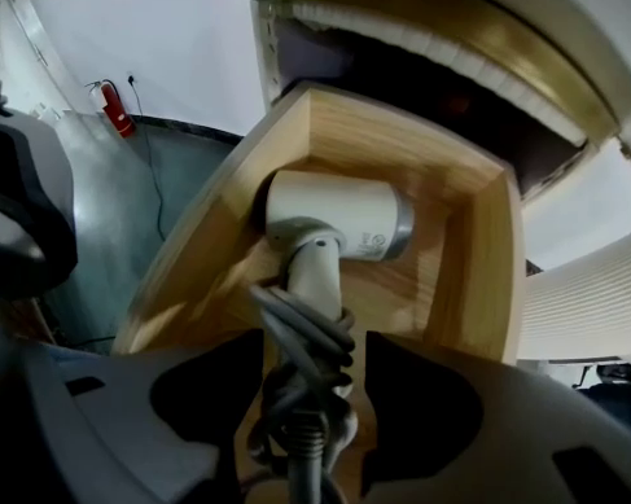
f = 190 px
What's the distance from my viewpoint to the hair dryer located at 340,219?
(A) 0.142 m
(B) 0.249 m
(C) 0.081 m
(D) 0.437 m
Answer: (A) 0.142 m
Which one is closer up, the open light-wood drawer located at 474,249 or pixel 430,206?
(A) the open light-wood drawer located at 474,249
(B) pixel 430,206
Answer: (A) the open light-wood drawer located at 474,249
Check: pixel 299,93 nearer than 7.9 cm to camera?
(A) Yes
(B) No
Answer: (B) No
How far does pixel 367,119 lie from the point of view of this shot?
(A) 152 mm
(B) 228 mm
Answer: (A) 152 mm
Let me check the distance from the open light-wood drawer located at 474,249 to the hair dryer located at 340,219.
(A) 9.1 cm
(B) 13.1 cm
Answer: (B) 13.1 cm
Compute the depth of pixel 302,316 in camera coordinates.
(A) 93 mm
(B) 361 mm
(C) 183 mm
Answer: (A) 93 mm
